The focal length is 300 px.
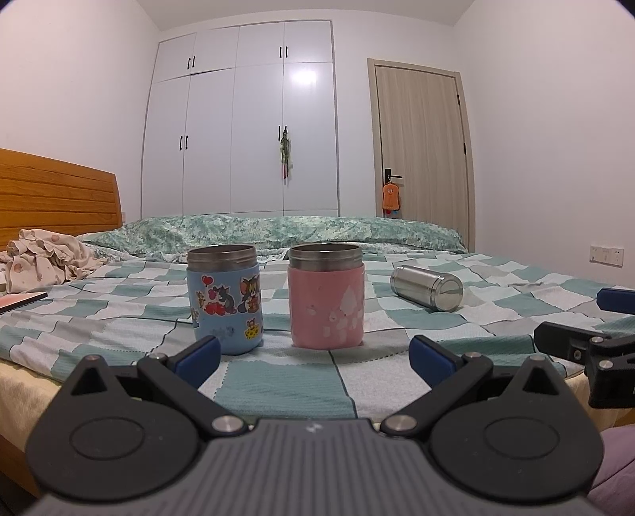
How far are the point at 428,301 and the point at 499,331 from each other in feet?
0.48

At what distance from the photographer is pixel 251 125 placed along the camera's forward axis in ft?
7.34

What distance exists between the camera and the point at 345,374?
0.26 meters

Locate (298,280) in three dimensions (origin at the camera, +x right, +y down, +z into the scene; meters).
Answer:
(-0.018, 0.015, 0.298)

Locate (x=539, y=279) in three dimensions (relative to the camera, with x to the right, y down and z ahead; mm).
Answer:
(541, 35, 573)

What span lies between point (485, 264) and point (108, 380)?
3.138 ft

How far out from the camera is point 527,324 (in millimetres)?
332

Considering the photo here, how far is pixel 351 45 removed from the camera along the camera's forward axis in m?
2.16

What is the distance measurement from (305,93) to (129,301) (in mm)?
2295

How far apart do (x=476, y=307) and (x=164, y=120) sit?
2.77 m

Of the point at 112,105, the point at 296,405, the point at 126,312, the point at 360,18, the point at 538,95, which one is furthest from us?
the point at 360,18

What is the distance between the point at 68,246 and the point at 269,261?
794 mm

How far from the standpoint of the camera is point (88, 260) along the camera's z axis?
0.90m

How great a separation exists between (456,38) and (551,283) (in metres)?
3.01

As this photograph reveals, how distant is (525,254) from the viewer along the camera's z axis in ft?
5.75

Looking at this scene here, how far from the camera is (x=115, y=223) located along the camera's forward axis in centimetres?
178.7

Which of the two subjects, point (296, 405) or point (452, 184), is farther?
point (452, 184)

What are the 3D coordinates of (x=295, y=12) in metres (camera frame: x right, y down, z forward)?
(-0.205, -2.427, 2.085)

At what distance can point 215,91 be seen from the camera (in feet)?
7.16

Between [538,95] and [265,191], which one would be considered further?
[265,191]

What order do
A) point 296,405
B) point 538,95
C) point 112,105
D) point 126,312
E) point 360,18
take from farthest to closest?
point 360,18 > point 112,105 > point 538,95 > point 126,312 > point 296,405

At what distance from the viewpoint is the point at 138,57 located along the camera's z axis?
1817 millimetres

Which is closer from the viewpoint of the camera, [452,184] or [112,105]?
[112,105]
